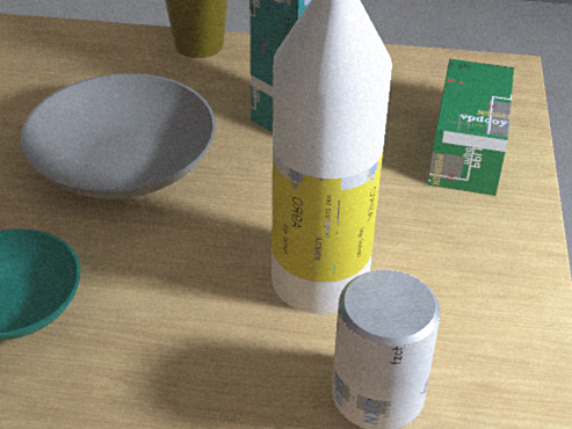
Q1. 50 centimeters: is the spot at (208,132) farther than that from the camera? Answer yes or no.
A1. Yes

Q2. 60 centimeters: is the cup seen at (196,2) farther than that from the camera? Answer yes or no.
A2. Yes

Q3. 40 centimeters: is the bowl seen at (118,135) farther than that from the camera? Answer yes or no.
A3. Yes

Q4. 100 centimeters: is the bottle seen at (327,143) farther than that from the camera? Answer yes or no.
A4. No

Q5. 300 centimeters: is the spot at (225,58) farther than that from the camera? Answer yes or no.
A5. No

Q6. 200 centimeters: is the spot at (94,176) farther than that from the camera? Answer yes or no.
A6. No

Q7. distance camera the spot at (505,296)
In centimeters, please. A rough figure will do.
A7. Roughly 85 centimeters

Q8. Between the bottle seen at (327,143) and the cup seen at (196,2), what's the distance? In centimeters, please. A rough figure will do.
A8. Roughly 43 centimeters

